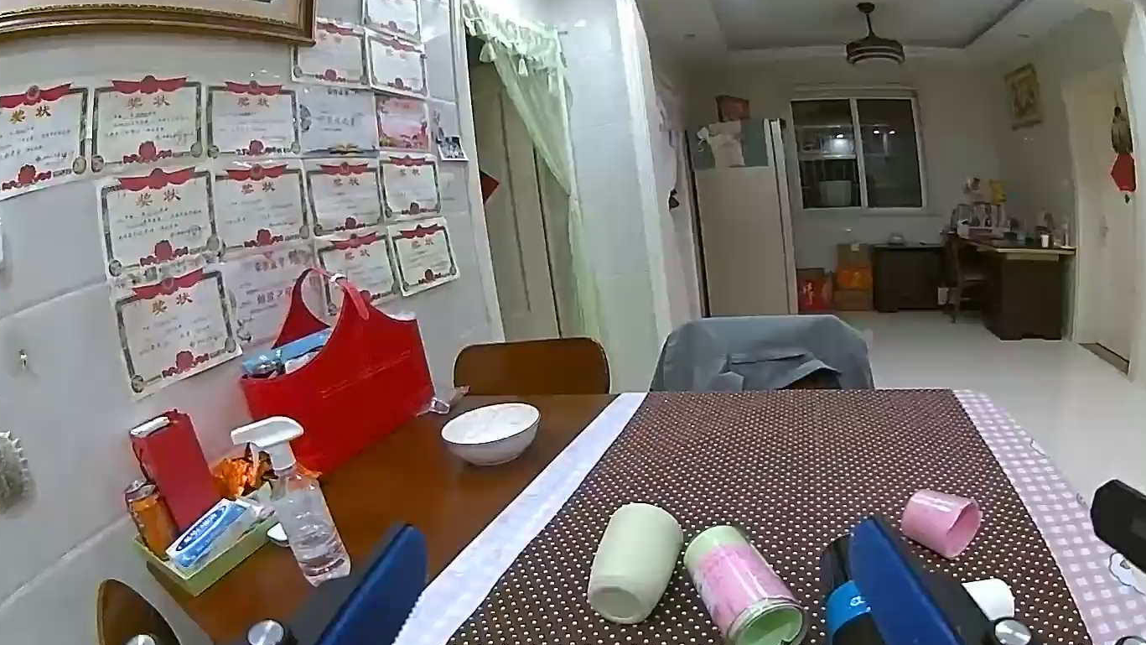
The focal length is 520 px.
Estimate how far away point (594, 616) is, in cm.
45.7
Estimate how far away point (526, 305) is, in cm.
262.9
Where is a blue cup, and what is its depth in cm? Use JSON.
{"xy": [850, 614], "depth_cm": 34.2}
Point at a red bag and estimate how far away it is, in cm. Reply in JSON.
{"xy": [343, 387], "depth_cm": 87.9}
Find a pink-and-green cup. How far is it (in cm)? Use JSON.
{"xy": [745, 593], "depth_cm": 38.0}
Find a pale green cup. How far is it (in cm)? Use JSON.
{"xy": [636, 564], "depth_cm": 44.1}
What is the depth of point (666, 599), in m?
0.472
